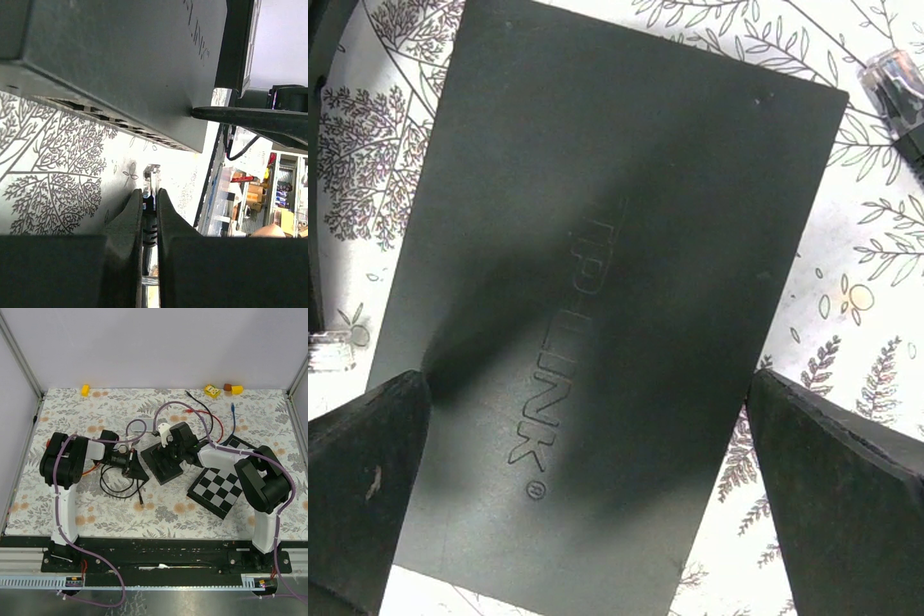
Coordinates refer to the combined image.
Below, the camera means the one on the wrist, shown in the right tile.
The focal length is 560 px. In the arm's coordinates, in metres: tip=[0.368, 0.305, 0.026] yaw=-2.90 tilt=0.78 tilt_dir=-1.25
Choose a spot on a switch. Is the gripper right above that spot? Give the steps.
Switch: pixel (606, 244)
Going straight down, the gripper lands at: (587, 382)
Offset right in the image ≈ 0.006 m
Offset up in the image ≈ 0.037 m
Image right, in the arm's axes = (cos(yaw), sin(yaw)) = (cos(-2.90), sin(-2.90)) = (-0.971, -0.239)
Image up, in the arm's axes = (-sin(yaw), cos(yaw)) = (0.239, -0.971)
Move = offset right × image right + offset up × image up = 0.006 × (-0.971, -0.239) + 0.037 × (0.239, -0.971) = (0.003, -0.037) m
Target = tip + move = (0.368, 0.305) + (0.003, -0.037) = (0.371, 0.268) m
Length of the move = √(0.003² + (-0.037)²) = 0.037 m
Lined up (within 0.02 m)? 0.037 ≥ 0.02, so no
